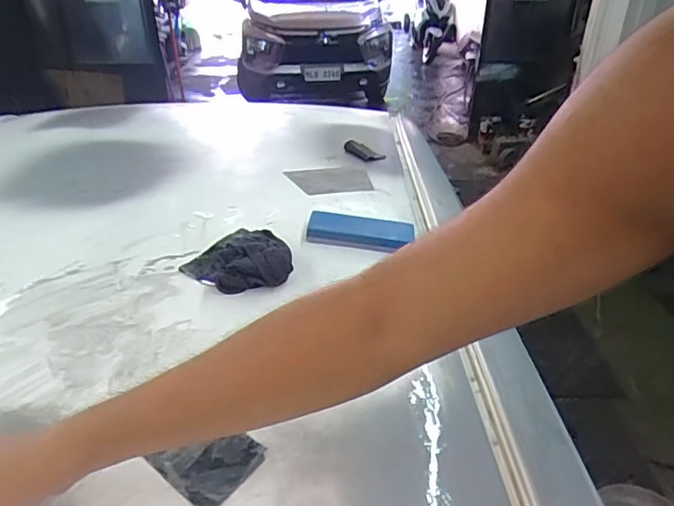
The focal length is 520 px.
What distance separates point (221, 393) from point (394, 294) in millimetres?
138

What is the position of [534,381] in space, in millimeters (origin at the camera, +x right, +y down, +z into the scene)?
(202, 132, 535)

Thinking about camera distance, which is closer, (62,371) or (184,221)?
(62,371)

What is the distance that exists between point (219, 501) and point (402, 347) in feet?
0.65

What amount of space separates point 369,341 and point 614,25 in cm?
248.8

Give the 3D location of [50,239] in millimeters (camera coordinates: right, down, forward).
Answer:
(-361, -17, 659)

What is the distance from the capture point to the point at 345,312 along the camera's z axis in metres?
0.36

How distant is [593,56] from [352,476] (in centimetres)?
259.3

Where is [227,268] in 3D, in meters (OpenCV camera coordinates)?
(-0.121, 0.018, 0.581)

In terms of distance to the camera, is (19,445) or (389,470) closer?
(19,445)

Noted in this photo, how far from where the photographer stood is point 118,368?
1.669ft

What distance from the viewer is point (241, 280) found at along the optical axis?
58.8cm

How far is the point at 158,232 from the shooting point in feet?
2.35

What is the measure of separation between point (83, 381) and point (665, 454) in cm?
213.1

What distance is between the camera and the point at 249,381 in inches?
14.33

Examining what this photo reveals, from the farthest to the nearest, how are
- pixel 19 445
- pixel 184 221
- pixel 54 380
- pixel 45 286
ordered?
pixel 184 221
pixel 45 286
pixel 54 380
pixel 19 445

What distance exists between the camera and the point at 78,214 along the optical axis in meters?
0.74

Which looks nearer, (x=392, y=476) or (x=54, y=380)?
(x=392, y=476)

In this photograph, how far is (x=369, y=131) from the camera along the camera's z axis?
1.18 meters

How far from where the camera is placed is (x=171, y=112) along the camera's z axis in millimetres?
1248

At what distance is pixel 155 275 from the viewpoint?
0.62m

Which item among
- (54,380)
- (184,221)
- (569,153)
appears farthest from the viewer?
(184,221)

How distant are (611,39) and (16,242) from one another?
8.143ft
